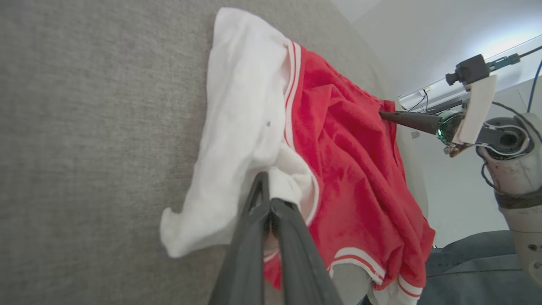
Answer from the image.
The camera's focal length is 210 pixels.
Which object has the greater depth, the surface at <75, 57> or the surface at <379, 16>?
a. the surface at <379, 16>
b. the surface at <75, 57>
a.

How far away from the viewer does the surface at <59, 235> sit?
a. 10.1 cm
b. 5.0 cm
c. 7.1 cm
d. 3.5 cm
c.

How far away does the surface at <129, 241> sit from the point where this was shot?
a. 1.8 cm
b. 8.4 cm
c. 18.2 cm
d. 3.9 cm
b.

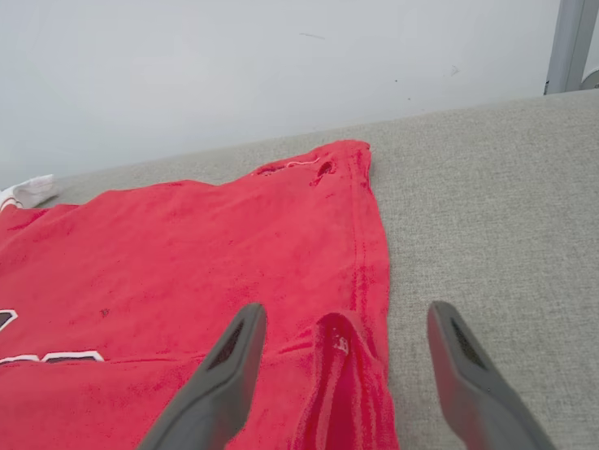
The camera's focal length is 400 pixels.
Which object has the greater depth, the surface at <523, 6> or the pale wall at <144, 51>?
a. the pale wall at <144, 51>
b. the surface at <523, 6>
a.

How far away from the viewer does the surface at <202, 300> sit?
a. 22.9 cm
b. 46.2 cm
c. 11.4 cm
a.

How far away does the metal post at <579, 18> sit from the point where this was shot?
a. 15.9 cm
b. 40.8 cm
c. 65.4 cm
d. 25.5 cm
b.

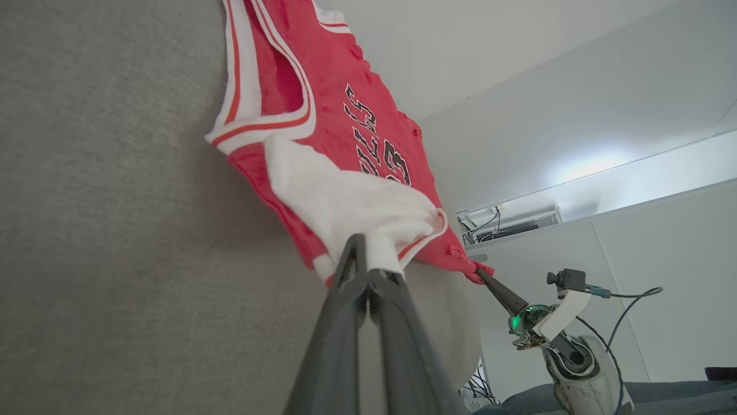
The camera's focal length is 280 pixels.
Which object has the greater depth, the surface at <182, 55> or the wall-mounted tray at <517, 219>?
a. the surface at <182, 55>
b. the wall-mounted tray at <517, 219>
b.

How far away from the viewer does the surface at <242, 375> sit?
a. 25.3 cm
b. 14.6 cm
b.

How far away does the surface at <64, 264> sit from the point where this was shot?
a. 10.1 cm
b. 3.2 cm
c. 5.7 cm
a.

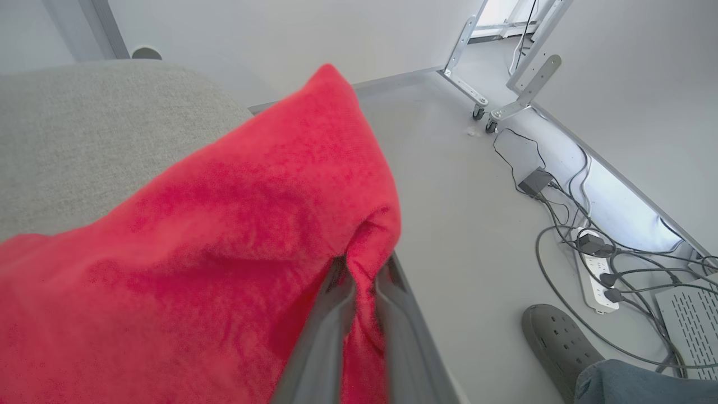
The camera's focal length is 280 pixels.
Which object has the greater depth, the surface at <139, 26> or the surface at <589, 249>?
a. the surface at <139, 26>
b. the surface at <589, 249>
b.

How far away from the viewer does the surface at <587, 248> sit?
a. 29.3 cm
b. 114.9 cm
c. 14.8 cm
d. 58.0 cm
d.

How far away does the surface at <570, 247> sit from the point where this was shot?
a. 58.4 cm
b. 103.9 cm
a.

